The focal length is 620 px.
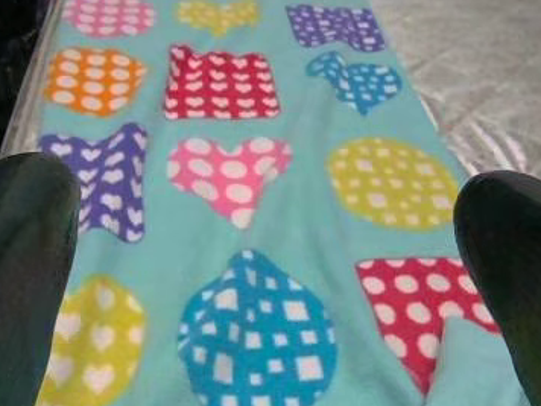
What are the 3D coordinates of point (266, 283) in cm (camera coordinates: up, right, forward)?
(-6.3, -0.4, 49.9)

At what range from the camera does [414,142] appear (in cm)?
69.1

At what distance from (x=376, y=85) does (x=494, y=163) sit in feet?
0.567

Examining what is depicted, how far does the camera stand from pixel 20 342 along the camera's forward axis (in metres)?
0.077

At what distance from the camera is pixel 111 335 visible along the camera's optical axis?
0.436 metres

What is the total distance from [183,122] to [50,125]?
0.445ft

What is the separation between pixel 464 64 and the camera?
0.864m

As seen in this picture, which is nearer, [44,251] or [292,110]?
[44,251]

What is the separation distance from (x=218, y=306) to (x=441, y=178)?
0.302m

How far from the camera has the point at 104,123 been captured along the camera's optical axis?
2.021 ft

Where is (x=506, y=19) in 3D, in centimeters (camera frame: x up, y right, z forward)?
(30.4, 38.8, 101.4)

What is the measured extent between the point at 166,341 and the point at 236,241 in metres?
0.119

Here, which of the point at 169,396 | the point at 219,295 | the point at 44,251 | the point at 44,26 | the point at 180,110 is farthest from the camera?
the point at 44,26

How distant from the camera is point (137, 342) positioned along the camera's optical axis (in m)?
0.436

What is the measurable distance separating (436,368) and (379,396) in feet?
0.143

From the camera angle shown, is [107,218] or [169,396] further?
[107,218]

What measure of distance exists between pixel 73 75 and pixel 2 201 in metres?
0.641

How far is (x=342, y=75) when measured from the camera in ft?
2.548

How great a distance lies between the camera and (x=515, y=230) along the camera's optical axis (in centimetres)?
9.0

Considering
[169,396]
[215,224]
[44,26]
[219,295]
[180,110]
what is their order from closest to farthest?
1. [169,396]
2. [219,295]
3. [215,224]
4. [180,110]
5. [44,26]

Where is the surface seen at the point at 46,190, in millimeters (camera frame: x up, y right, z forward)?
(2, -33, 88)

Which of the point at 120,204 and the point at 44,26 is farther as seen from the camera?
the point at 44,26

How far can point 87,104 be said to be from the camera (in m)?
0.637
